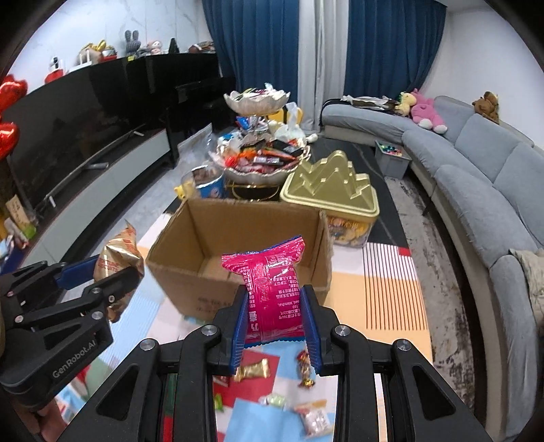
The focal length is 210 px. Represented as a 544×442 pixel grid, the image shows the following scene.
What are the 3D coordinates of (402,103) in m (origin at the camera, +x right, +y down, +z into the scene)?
(1.438, -1.469, 1.697)

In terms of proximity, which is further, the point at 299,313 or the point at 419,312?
the point at 419,312

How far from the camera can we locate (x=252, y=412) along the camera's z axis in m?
0.224

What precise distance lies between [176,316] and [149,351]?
0.327 metres

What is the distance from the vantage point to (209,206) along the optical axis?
0.336 metres

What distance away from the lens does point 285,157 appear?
52.1cm

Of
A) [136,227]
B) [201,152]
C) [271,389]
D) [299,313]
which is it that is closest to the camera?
[299,313]

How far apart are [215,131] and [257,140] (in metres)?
1.574

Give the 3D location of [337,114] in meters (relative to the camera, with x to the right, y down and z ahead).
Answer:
(0.550, -1.066, 1.584)

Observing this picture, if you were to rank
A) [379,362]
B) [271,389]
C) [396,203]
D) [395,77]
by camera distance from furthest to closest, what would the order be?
1. [395,77]
2. [396,203]
3. [271,389]
4. [379,362]

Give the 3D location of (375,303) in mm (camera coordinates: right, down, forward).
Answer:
(192, 133, 355)

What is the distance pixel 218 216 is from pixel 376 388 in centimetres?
39.4

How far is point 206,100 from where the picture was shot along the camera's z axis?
168.4 cm

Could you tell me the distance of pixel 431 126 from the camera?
1.445m

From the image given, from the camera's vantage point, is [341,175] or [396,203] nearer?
[341,175]

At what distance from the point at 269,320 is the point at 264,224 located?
237 millimetres

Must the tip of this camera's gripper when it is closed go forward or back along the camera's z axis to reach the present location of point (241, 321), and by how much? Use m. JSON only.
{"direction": "back", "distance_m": 0.040}

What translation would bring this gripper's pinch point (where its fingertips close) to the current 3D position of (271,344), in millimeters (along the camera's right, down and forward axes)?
(-8, 143, 180)

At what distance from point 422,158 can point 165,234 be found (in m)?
1.538

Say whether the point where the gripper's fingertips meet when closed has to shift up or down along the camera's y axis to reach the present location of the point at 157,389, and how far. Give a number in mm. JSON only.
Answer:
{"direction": "down", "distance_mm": 19}

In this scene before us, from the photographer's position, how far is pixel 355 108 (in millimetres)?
1595

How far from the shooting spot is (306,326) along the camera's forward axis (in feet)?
0.314

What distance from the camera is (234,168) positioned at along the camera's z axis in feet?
1.723

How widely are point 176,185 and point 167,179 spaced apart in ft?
0.587

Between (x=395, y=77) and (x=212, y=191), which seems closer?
(x=212, y=191)

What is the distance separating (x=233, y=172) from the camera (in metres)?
0.490

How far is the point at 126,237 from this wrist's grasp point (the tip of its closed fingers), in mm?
125
